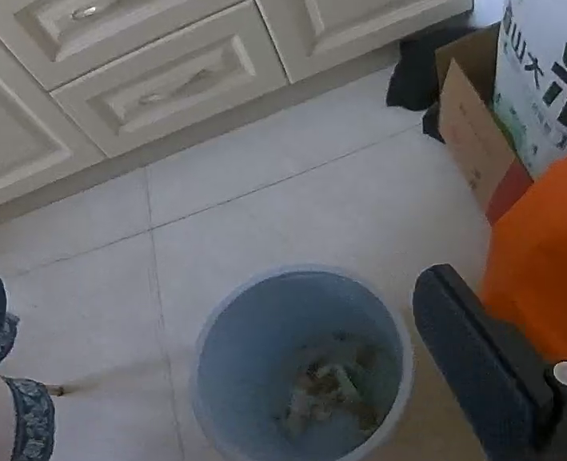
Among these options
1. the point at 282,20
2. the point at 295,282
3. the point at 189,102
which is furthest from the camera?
the point at 189,102

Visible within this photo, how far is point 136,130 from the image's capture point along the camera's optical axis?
0.922 metres

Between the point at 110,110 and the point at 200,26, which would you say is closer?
the point at 200,26

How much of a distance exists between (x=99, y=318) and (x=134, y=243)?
0.169 meters

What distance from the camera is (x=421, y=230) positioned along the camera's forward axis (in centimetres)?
82.6

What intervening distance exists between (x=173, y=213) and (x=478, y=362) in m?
0.927

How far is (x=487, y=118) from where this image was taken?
647mm

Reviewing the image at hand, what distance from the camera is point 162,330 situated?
874mm

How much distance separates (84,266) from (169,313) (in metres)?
0.235

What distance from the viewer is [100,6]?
661mm

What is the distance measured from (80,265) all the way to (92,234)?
0.074 meters

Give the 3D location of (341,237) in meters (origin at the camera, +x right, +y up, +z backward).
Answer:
(0.101, -0.014, -0.865)

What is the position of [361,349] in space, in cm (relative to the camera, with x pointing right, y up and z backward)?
(11.7, -17.7, -71.0)

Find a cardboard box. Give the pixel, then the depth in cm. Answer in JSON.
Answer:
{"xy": [473, 113], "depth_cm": 68.1}

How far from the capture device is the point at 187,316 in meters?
0.875

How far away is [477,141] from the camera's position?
2.312ft

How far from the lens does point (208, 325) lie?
56.7cm

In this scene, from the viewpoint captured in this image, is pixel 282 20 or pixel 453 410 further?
pixel 282 20
